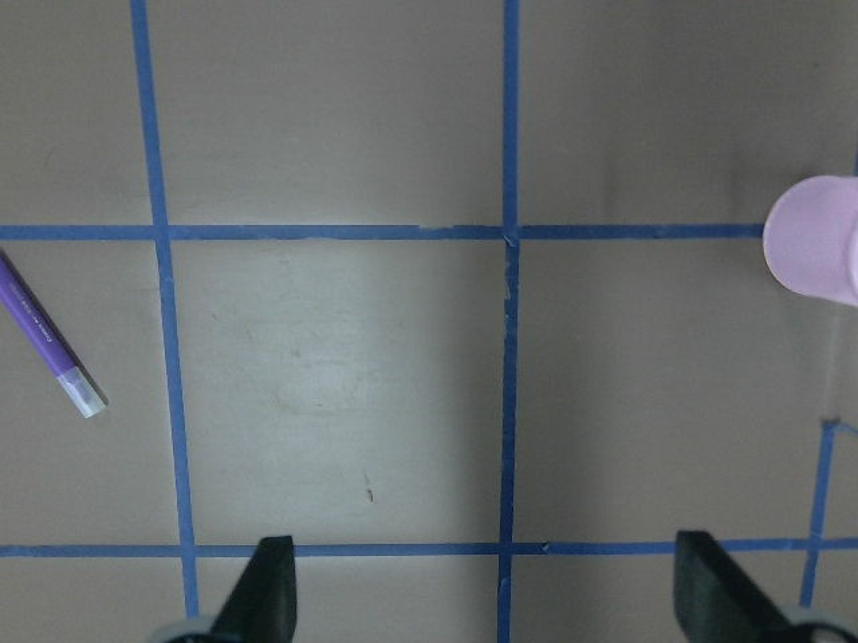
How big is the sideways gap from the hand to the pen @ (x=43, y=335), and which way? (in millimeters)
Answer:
left: 278 millimeters
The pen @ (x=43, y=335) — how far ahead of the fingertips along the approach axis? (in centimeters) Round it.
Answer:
26 centimeters
